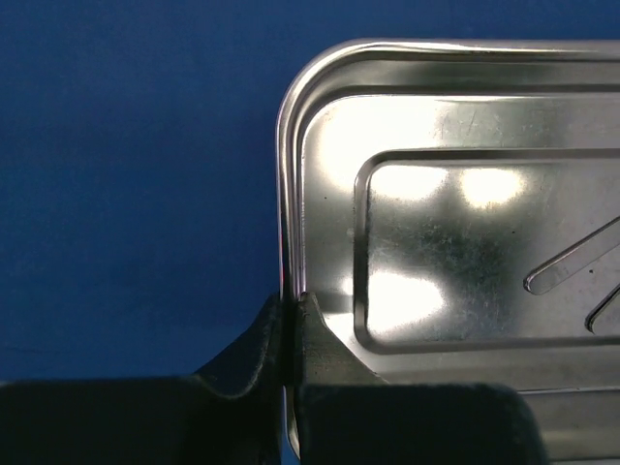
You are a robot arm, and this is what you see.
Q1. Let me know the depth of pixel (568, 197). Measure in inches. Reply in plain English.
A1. Pixel (568, 197) is at a depth of 6.6 inches.

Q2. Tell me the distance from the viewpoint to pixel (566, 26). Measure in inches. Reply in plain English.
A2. The picture puts pixel (566, 26) at a depth of 6.2 inches.

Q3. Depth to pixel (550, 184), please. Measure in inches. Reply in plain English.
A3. Relative to the camera, pixel (550, 184) sits at a depth of 6.5 inches.

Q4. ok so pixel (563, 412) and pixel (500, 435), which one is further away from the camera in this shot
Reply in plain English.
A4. Checking pixel (563, 412) against pixel (500, 435), the farther from the camera turns out to be pixel (563, 412).

